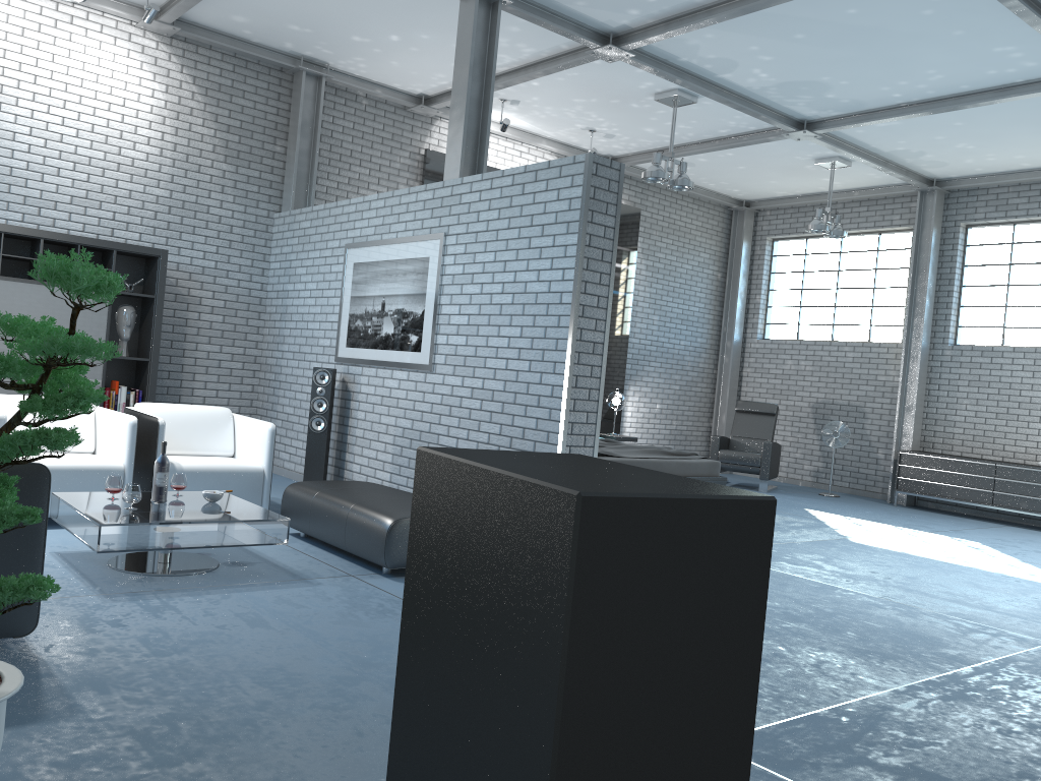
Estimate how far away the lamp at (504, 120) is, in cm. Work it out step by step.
Edges: (505, 98), (504, 132)
Actual size ≈ 35.3 cm
Size in the image = √((505 − 504)² + (132 − 98)²) = 34 px
Focal length ≈ 900 px
Depth = focal length × actual size ÷ size in the image = 900 × 35.3 ÷ 34 = 934.4 cm
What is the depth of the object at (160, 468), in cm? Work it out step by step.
Edges: (164, 440), (159, 503)
Actual size ≈ 32.4 cm
Size in the image = √((164 − 159)² + (503 − 440)²) = 63 px
Depth = focal length × actual size ÷ size in the image = 900 × 32.4 ÷ 63 = 462.9 cm
